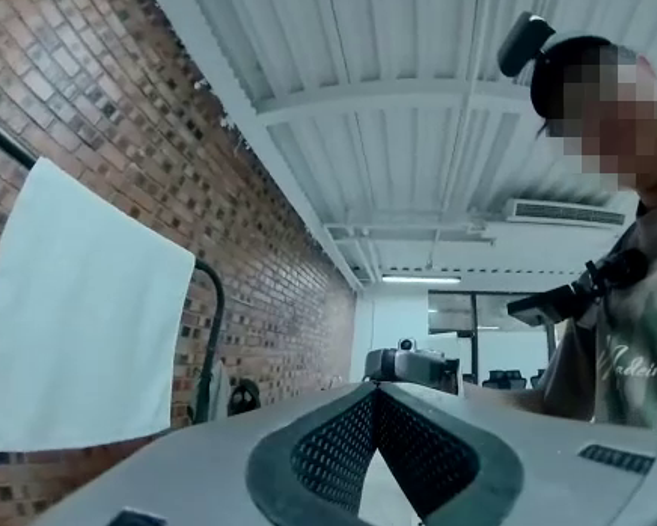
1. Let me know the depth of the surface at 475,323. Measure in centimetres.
363.9 centimetres
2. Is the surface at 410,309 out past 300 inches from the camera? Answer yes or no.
no
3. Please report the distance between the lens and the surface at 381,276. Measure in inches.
142.8 inches
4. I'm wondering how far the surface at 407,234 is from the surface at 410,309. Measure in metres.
1.860 metres
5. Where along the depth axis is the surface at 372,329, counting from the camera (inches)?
153.9 inches
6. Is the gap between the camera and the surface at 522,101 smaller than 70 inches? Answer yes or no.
yes
